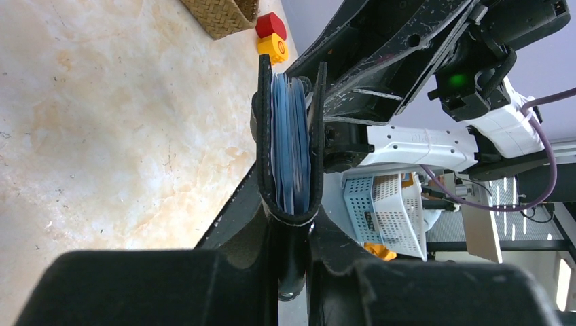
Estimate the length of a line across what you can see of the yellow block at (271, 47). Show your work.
True size: about 4.6 cm
Opposite edges: (267, 37), (278, 62)
Apparent size = sqrt((278 - 267)^2 + (62 - 37)^2) = 27 px
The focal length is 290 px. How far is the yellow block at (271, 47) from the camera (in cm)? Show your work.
Depth = focal length * true size / apparent size = 290 * 4.6 / 27 = 49.4 cm
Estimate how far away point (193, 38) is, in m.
0.360
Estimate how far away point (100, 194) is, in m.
0.235
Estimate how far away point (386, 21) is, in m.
0.202
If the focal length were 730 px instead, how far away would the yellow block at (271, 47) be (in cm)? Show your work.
Depth = focal length * true size / apparent size = 730 * 4.6 / 27 = 124.4 cm
